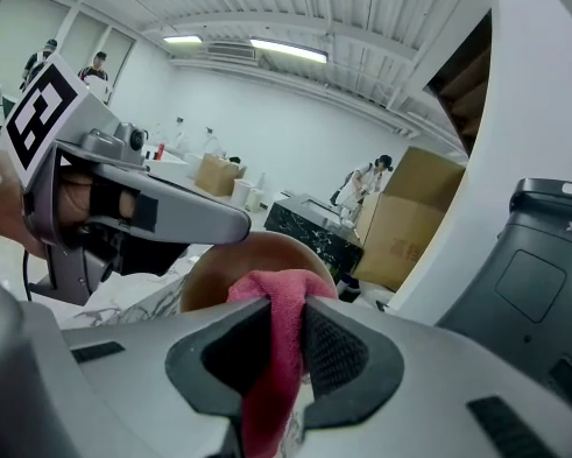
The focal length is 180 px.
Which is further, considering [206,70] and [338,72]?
[206,70]

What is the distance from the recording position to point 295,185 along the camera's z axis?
3503 mm

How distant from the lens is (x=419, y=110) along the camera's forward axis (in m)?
1.969

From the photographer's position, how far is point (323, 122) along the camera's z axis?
3110mm

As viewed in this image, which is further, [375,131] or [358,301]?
[375,131]

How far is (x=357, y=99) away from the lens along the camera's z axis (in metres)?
2.653

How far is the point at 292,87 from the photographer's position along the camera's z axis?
9.881 feet

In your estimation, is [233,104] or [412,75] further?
[233,104]

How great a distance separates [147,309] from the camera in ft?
0.769

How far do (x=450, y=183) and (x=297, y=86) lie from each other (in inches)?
138.08

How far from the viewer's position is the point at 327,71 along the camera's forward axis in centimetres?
241.5

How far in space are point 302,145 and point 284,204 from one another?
9.375 ft

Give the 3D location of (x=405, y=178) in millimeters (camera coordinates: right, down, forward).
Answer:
(525, -210, 659)

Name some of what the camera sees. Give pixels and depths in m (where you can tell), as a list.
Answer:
- bowl [220, 276]
- cloth [277, 373]: 0.101 m

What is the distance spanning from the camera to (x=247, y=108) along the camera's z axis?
3.288 metres

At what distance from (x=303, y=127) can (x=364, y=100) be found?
4.300 ft

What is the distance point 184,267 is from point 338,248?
2.263ft

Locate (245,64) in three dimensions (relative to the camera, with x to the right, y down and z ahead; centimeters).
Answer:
(-87.4, -340.0, 272.7)
